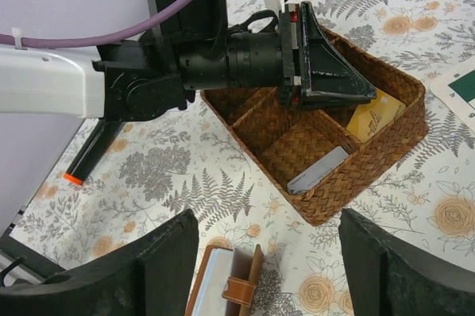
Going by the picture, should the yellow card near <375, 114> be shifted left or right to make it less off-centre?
Left

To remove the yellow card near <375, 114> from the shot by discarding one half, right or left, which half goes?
Right

